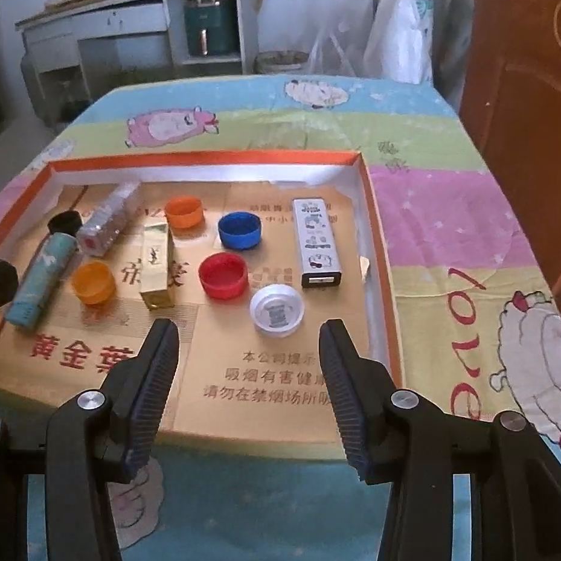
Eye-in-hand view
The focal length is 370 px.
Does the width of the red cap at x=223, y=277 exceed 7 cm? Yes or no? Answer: no
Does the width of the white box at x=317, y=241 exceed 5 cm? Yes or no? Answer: no
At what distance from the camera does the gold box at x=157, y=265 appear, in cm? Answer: 23 cm from the camera.
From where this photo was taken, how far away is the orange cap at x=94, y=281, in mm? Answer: The orange cap at x=94, y=281 sits about 237 mm away.
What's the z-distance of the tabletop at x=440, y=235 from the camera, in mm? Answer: Roughly 264 mm.
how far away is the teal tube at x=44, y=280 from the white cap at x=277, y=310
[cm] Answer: Approximately 17 cm.
